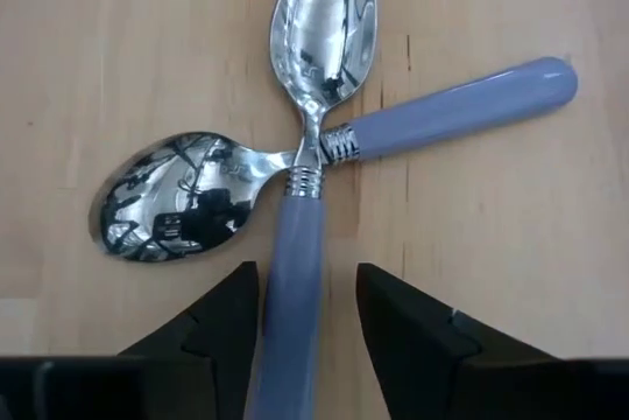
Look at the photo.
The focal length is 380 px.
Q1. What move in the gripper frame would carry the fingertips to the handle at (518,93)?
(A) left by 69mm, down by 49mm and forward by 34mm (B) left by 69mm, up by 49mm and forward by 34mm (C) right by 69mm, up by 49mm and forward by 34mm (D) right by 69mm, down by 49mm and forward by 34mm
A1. (C) right by 69mm, up by 49mm and forward by 34mm

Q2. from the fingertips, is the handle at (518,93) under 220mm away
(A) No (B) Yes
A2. (B) Yes

